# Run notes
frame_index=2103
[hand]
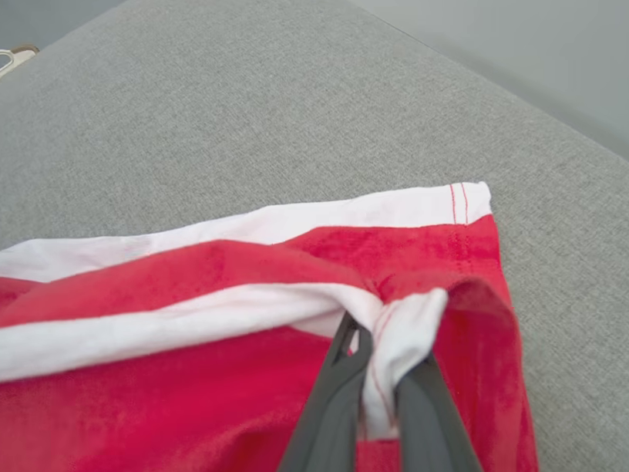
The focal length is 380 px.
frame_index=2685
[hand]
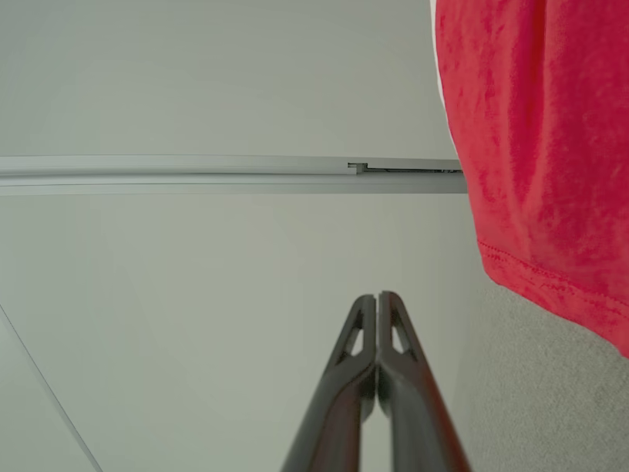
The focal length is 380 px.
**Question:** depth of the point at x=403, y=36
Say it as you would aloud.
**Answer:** fifty-nine centimetres

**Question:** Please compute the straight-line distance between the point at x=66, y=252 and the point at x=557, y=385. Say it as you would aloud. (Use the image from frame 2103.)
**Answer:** twenty-four centimetres

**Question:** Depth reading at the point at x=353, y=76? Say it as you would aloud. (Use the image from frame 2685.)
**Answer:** sixty-one centimetres

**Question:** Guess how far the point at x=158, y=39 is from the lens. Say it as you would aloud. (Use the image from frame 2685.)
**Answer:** sixty-two centimetres

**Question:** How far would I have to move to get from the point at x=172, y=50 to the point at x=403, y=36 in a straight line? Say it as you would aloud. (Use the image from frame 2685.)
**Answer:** thirty-four centimetres

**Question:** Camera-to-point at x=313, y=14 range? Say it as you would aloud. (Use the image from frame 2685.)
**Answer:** sixty centimetres

